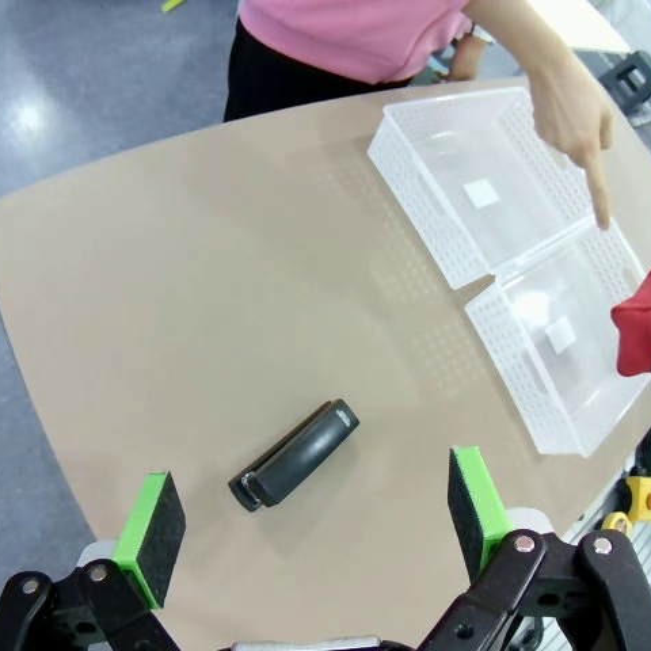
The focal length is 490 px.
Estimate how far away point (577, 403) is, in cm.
53.4
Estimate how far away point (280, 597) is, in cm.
38.4
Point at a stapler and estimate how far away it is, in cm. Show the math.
Pixel: (294, 455)
Opposite edges: (240, 504), (352, 412)
Size in the image = √((352 - 240)² + (504 - 412)²) = 145 px
True size ≈ 12.2 cm
Distance from the camera = focal length · true size / size in the image = 490 · 12.2 / 145 = 41.2 cm
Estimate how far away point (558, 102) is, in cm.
37.5
